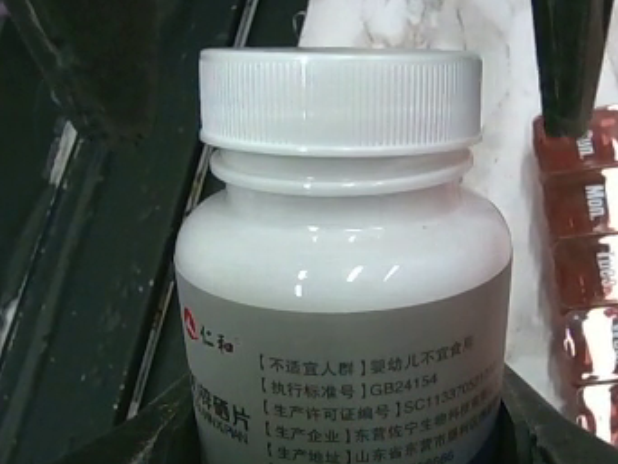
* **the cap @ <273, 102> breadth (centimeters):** 1.2
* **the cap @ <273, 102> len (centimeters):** 3.6
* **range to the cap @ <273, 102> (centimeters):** 8.4
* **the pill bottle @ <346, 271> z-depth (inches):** 3.4
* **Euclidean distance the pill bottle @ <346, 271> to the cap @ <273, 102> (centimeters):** 2.2
